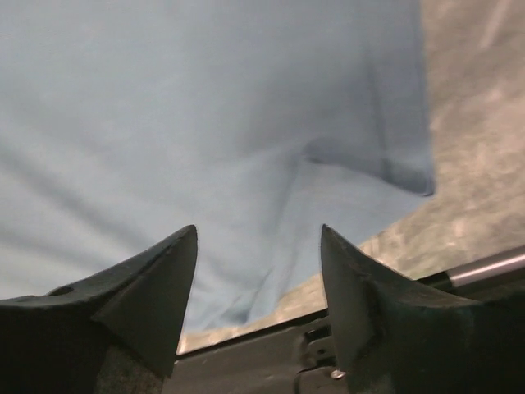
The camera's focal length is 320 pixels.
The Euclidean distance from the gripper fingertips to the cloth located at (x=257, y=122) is 6cm.
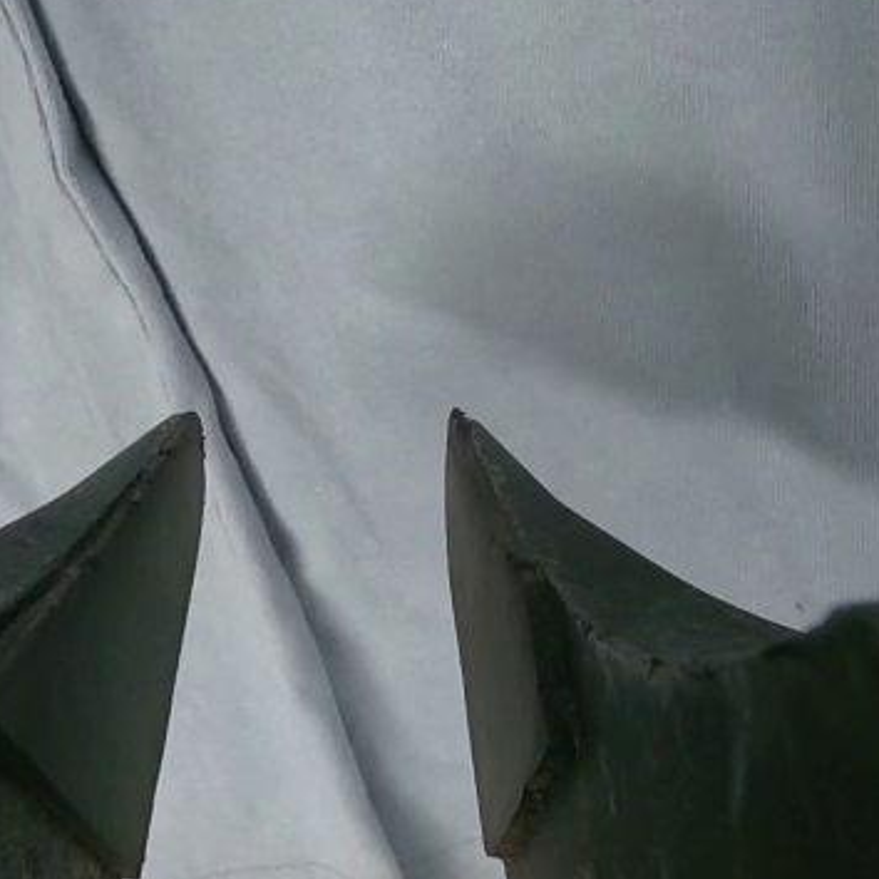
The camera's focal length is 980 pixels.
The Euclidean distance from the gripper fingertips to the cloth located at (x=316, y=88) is 6cm.
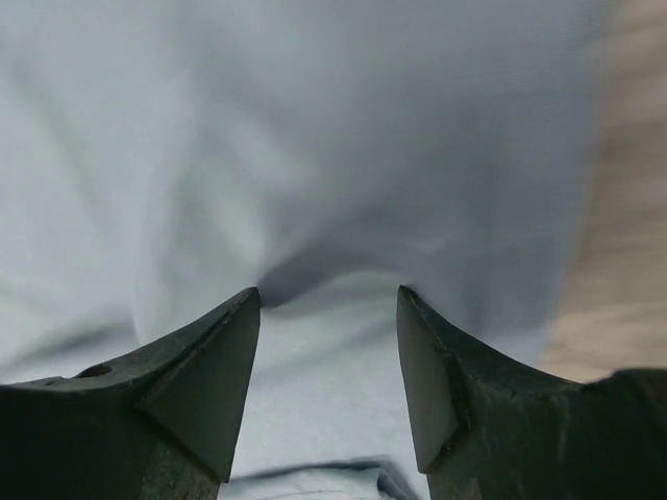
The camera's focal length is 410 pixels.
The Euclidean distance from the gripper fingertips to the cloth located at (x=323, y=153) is 5cm.
